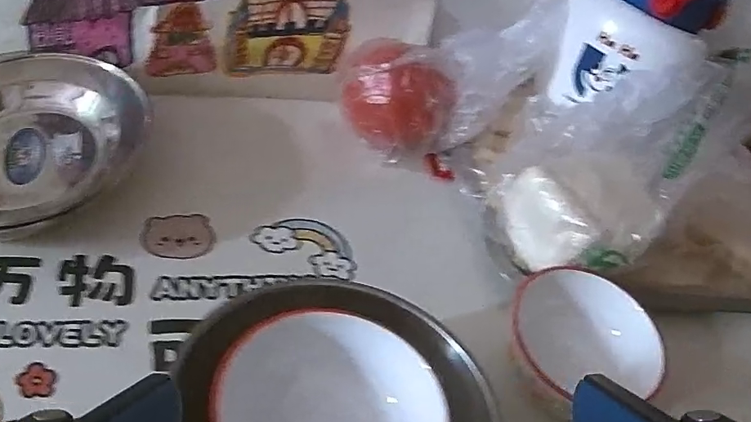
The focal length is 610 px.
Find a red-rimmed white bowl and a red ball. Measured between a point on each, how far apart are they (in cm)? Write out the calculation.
Red-rimmed white bowl: at (330, 419), depth: about 23.6 cm
Red ball: at (399, 100), depth: about 37.0 cm
Difference in the image plane: about 15.9 cm
Depth difference = 37.0 - 23.6 = 13.4 cm
Total distance = sqrt(difference in the image plane^2 + depth difference^2) = sqrt(15.9^2 + 13.4^2) = 20.8 cm
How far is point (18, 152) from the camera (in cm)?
31.6
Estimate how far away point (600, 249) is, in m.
0.31
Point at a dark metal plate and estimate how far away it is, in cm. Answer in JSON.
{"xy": [471, 406], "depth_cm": 23.1}
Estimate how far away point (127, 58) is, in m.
0.38
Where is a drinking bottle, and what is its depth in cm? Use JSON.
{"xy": [631, 30], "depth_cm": 35.9}
